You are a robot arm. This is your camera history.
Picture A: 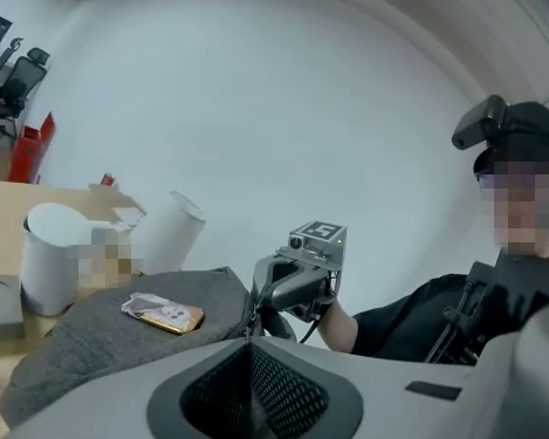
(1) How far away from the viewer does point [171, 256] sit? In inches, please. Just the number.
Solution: 13.4
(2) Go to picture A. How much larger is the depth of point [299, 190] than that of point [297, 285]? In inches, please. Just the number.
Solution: 20.1
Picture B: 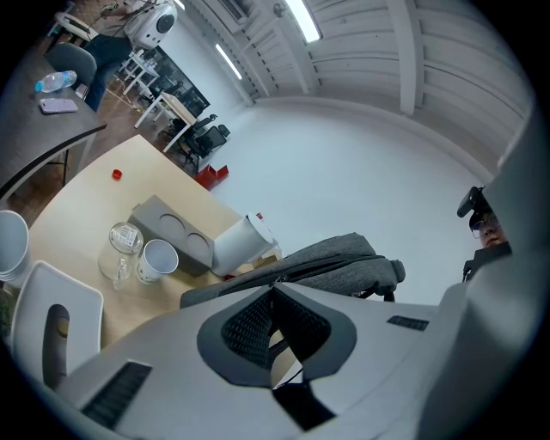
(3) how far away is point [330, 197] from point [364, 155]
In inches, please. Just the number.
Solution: 20.9
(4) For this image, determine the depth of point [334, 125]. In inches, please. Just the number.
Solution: 49.8
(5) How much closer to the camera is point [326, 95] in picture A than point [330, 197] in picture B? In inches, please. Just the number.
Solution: 8.1
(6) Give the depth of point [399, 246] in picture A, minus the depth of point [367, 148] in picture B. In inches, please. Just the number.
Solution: -9.0
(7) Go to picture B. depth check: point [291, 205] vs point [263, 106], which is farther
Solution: point [263, 106]
